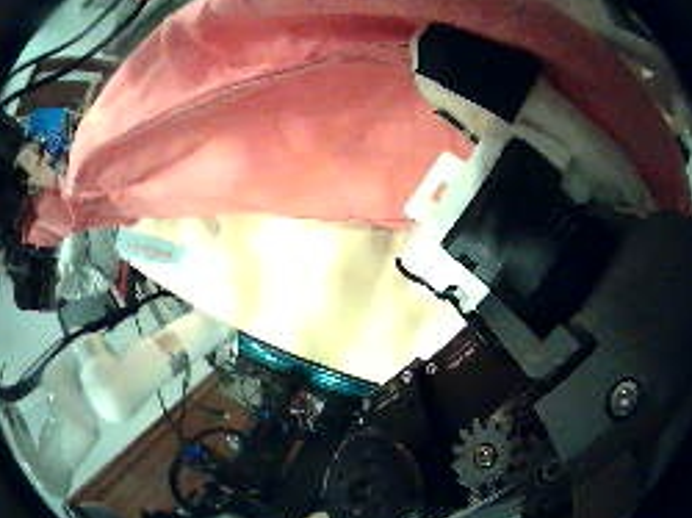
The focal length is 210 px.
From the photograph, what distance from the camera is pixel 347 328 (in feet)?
0.952

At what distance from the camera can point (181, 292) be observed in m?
0.383

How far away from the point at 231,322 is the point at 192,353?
0.338 ft

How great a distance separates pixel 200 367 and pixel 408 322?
2028 millimetres

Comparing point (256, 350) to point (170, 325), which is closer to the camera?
point (170, 325)

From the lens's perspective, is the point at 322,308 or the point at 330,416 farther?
the point at 330,416

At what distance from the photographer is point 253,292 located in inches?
12.61

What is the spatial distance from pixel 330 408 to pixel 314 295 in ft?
1.056

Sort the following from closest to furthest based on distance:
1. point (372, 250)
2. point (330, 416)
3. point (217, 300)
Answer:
point (372, 250)
point (217, 300)
point (330, 416)

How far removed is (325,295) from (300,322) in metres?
0.068

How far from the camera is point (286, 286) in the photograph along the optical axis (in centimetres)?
29.9

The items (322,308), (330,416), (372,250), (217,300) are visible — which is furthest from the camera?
(330,416)

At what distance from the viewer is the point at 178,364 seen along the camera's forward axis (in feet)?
0.944

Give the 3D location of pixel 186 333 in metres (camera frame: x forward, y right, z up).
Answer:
(0.323, -0.303, -0.144)

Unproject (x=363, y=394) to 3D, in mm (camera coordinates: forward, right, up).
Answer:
(379, 38, -276)

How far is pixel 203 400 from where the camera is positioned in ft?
4.088

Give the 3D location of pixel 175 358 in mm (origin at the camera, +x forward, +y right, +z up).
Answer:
(284, -305, -180)

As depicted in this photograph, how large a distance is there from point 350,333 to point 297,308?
0.283ft

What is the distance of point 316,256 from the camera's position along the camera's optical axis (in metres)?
0.274

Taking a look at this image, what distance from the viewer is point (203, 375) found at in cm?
142.0

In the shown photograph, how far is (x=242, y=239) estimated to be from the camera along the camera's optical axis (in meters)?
0.300

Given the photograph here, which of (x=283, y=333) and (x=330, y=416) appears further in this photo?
(x=330, y=416)

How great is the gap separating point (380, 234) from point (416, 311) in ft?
0.360
